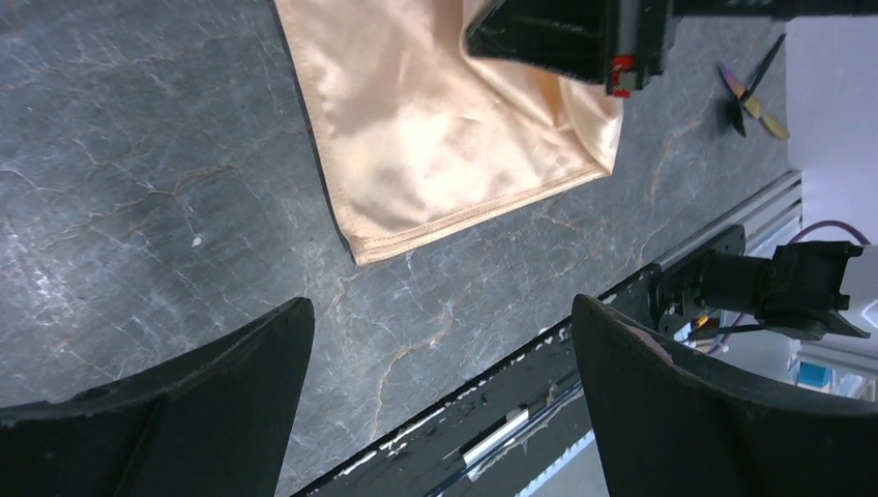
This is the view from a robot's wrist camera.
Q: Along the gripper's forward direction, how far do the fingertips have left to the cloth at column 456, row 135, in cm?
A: 17.2 cm
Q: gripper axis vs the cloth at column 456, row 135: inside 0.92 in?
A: no
